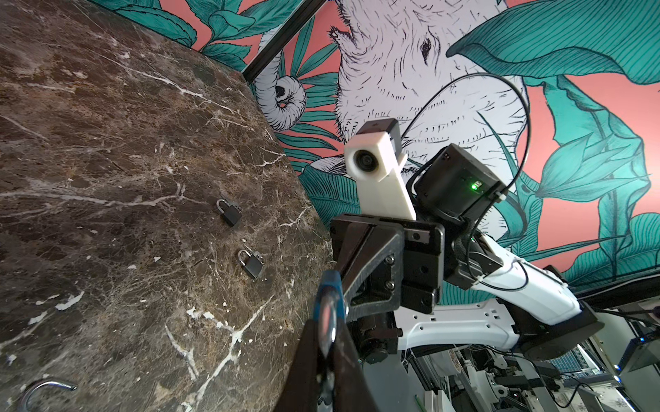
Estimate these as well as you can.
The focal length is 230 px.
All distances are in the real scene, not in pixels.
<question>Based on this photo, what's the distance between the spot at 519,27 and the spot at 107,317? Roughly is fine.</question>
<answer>88 centimeters</answer>
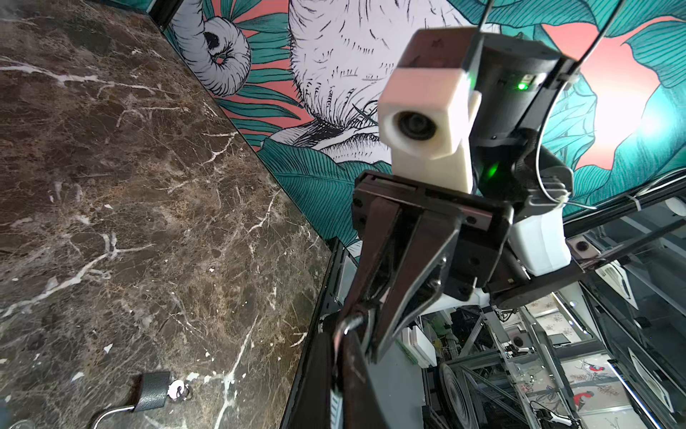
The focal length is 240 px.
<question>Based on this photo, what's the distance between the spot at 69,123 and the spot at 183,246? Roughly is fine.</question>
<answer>21 centimeters</answer>
